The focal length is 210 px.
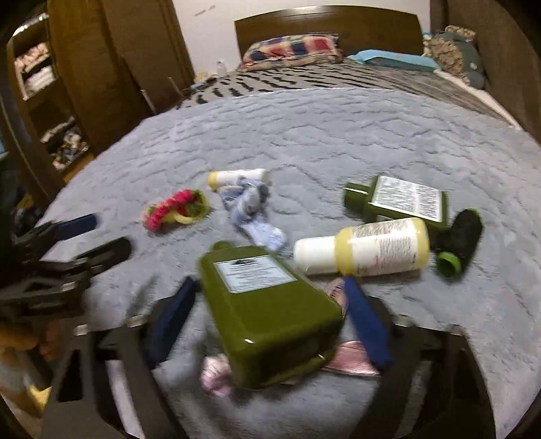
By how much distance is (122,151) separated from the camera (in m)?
0.459

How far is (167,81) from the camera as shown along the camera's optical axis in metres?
1.279

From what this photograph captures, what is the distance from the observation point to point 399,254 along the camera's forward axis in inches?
3.88

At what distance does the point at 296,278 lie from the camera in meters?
0.092

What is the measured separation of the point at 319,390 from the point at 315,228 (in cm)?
11.0

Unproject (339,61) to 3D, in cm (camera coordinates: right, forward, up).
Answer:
(41.7, 96.2, 95.0)

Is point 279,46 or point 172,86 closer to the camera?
point 279,46

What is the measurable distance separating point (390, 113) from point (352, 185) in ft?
0.818

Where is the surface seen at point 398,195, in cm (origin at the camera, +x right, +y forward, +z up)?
(9.0, 12.9, 1.7)

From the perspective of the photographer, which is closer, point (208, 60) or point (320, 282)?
point (320, 282)

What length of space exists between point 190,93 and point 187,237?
163.4 centimetres

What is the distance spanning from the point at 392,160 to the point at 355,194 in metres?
0.097

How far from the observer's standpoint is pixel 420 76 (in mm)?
679

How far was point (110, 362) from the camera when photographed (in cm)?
9.9

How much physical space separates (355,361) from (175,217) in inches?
7.16

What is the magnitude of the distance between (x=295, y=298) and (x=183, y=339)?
8.7 centimetres

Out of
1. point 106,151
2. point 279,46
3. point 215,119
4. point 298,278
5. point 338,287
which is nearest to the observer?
point 298,278

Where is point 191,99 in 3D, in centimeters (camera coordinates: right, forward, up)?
(-37.1, 83.7, 57.1)

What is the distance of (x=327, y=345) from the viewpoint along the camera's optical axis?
0.071 metres

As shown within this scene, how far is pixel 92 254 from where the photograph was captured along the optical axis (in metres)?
0.104

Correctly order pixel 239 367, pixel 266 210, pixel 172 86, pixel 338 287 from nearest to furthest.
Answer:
pixel 239 367 → pixel 338 287 → pixel 266 210 → pixel 172 86

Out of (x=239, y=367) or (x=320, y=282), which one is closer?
(x=239, y=367)

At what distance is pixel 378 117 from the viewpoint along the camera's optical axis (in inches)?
11.12
